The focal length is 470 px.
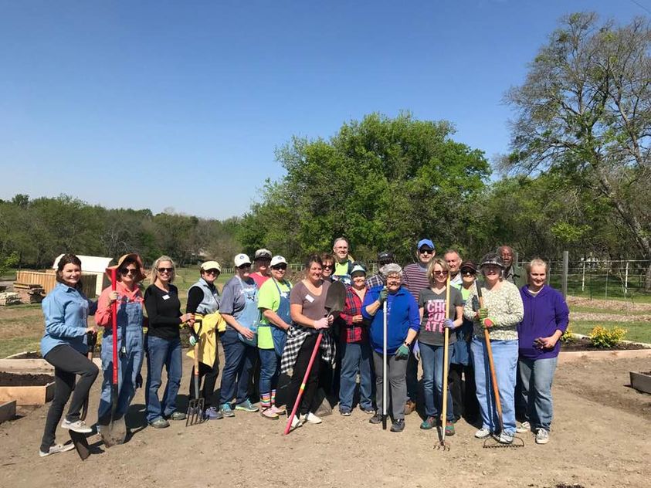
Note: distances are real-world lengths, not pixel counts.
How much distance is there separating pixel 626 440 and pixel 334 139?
31.6 meters

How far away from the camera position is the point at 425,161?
3366 cm

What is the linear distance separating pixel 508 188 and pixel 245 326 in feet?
120

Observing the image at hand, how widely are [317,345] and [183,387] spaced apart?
113 inches

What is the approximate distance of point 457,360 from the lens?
5195 mm

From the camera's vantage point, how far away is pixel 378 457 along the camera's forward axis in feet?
14.5

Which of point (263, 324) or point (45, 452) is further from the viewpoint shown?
point (263, 324)

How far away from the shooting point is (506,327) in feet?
15.5

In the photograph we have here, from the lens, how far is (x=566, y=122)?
27031mm

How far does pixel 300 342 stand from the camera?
5.34 meters

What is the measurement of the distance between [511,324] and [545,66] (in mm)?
27551

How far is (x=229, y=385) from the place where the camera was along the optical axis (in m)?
5.57

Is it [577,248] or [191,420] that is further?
[577,248]

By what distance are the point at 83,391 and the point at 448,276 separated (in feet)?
12.3

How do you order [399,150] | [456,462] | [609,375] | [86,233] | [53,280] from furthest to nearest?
1. [86,233]
2. [399,150]
3. [53,280]
4. [609,375]
5. [456,462]

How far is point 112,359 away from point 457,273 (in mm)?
3941

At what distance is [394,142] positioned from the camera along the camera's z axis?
33.9 meters

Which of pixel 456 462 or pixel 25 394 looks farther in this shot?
pixel 25 394

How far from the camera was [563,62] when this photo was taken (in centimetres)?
2714

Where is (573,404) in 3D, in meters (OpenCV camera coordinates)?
(3.18, 2.06, 6.00)

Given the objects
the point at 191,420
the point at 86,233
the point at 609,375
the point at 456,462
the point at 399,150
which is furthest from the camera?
the point at 86,233

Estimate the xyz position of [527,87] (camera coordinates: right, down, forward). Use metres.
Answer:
(11.91, -9.20, 27.53)

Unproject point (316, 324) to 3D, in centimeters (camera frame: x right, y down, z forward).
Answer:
(-10, 89, 514)
